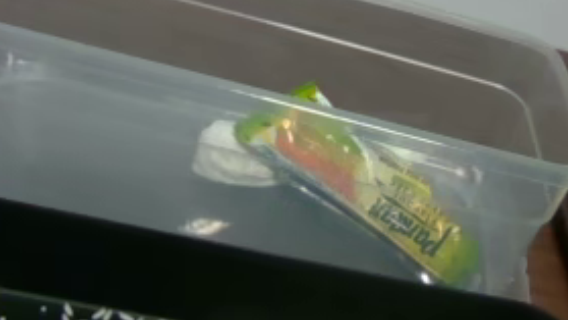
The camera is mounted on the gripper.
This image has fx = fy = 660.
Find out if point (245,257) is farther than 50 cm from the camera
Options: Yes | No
No
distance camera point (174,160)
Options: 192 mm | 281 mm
281 mm
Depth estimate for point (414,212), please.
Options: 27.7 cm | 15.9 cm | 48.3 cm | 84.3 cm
27.7 cm
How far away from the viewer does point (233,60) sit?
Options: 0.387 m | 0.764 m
0.387 m
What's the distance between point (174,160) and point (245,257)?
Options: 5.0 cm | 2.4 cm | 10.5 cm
5.0 cm
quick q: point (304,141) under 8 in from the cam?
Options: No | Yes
No
